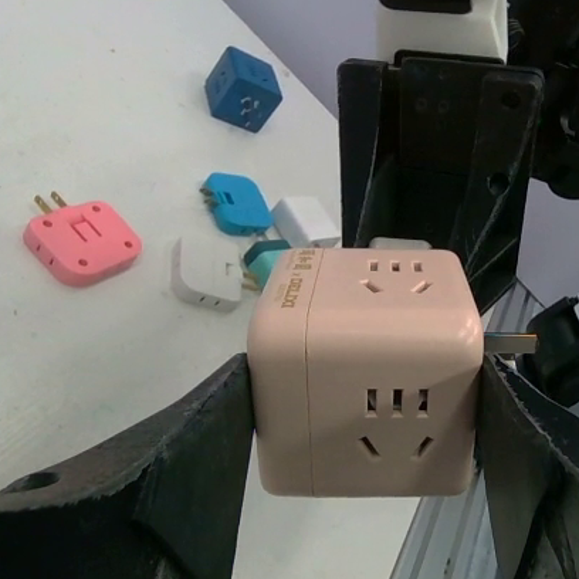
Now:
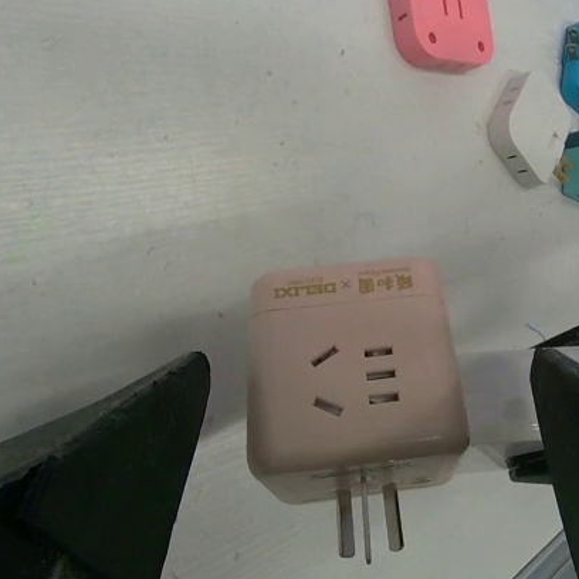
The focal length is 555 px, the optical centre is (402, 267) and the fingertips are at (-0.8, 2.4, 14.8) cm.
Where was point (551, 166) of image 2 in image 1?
[237, 286]
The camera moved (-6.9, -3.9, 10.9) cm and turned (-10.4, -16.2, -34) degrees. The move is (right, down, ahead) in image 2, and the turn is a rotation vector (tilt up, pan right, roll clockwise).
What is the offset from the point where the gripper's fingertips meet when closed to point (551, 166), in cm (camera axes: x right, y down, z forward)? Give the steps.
Same point in image 1: (237, 286)
Lens distortion: small
With the camera's turn undone = (237, 286) rotated by (10.4, 16.2, 34) degrees = (435, 142)
Disparity in x = 435 - 551 = -116 px
Pixels from centre = 435 - 402 = 33 px
Depth = (focal length * move right - pixels from centre * move ahead) / disparity = (555 * (-6.9) - 33 * 10.9) / (-116) = (-3829.5 - 359.7) / (-116) = -4189.2 / (-116) = 36.1 cm
Right of the camera = (x - centre x) * depth / focal length = (551 - 402) * 36.1 / 555 = 9.7 cm
Down from the camera = (y - centre y) * depth / focal length = (166 - 267) * 36.1 / 555 = -6.6 cm
From the fingertips = (right, down, depth) - fingertips = (9.7, -6.6, 36.1) - (-0.8, 2.4, 14.8) = (10.5, -9.0, 21.3) cm
Between the fingers? no
